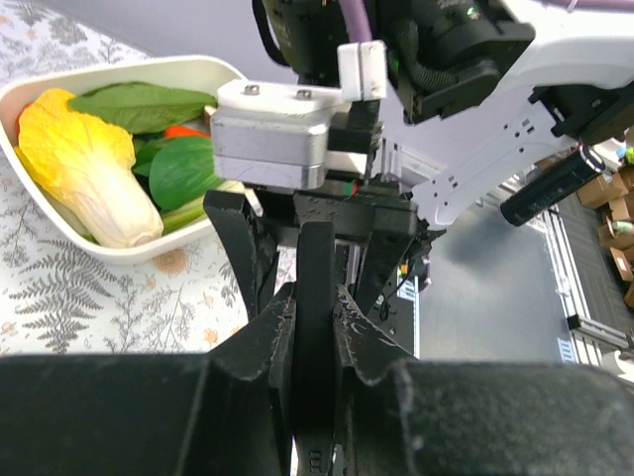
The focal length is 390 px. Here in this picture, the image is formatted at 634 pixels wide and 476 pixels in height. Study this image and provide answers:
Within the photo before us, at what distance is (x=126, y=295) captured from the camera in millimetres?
469

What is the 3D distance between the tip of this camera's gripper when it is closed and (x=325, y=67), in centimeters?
12.1

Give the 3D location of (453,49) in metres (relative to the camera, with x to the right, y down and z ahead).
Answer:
(0.076, -0.109, 0.217)

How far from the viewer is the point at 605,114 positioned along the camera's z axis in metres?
0.367

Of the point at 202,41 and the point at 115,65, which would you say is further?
the point at 202,41

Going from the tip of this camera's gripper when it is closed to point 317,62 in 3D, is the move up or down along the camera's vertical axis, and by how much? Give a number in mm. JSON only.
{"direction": "up", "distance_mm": 110}

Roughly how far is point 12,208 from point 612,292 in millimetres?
3070

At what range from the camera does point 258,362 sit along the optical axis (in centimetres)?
7.5

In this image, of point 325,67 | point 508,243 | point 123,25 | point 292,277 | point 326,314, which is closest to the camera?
point 326,314

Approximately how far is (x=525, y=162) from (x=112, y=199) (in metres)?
0.463

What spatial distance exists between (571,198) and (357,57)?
336.0cm

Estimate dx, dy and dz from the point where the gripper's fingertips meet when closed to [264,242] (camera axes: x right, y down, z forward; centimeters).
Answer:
(-3.0, -1.9, 7.9)

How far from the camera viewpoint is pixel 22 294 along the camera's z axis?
0.424 m

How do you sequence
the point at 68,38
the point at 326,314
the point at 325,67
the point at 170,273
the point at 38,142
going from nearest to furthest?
the point at 326,314, the point at 325,67, the point at 38,142, the point at 170,273, the point at 68,38

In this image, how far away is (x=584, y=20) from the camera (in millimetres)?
274

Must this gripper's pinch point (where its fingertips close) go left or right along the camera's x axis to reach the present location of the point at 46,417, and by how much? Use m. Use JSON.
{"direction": "left", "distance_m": 0.020}

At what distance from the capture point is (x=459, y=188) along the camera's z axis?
1.604 feet

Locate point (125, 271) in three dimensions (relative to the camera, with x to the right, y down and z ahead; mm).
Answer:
(-243, 37, 483)

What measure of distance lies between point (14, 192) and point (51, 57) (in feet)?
0.858

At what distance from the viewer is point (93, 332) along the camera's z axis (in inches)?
17.11

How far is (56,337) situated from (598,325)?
95.8 centimetres

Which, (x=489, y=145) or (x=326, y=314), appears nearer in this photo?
(x=326, y=314)

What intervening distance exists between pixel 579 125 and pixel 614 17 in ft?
0.380

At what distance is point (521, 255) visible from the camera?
850 millimetres

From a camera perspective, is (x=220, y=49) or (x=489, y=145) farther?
(x=220, y=49)

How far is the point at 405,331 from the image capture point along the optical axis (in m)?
0.613

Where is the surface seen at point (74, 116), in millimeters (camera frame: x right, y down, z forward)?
(-284, -145, 445)
